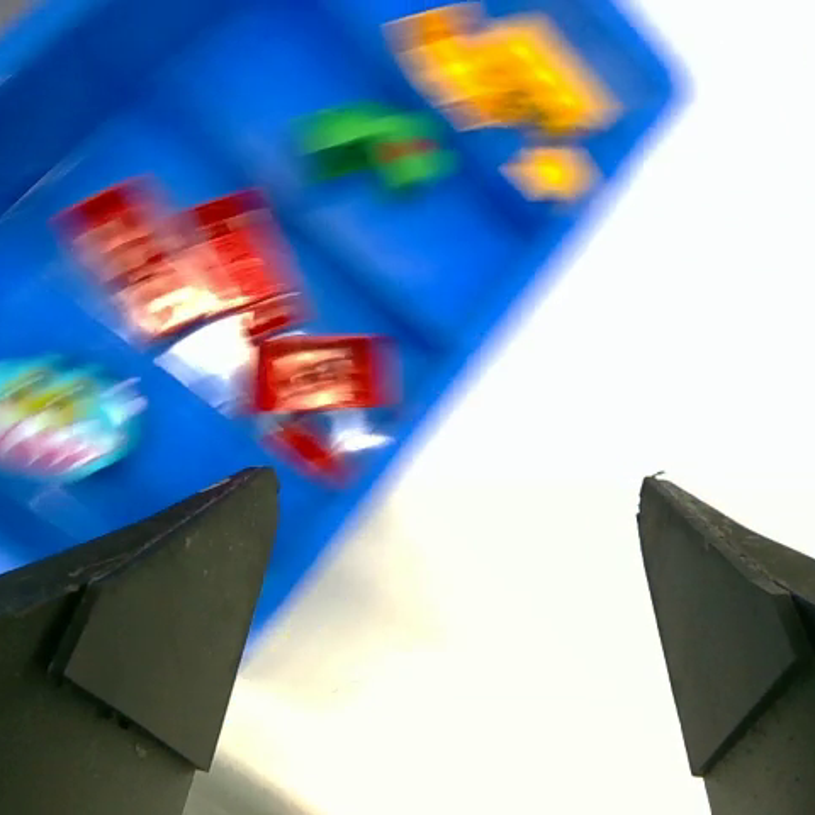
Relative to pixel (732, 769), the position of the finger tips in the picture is higher.
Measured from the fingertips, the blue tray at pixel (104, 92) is 253 millimetres away.
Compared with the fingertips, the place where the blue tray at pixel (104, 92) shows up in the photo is higher.
